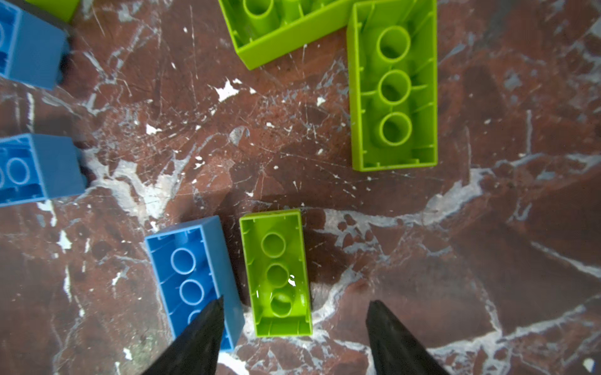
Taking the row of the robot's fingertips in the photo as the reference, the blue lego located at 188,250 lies above it.
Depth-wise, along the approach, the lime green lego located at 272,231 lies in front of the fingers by 2.9 cm.
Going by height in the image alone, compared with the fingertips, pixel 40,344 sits lower.
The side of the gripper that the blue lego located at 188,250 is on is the left.
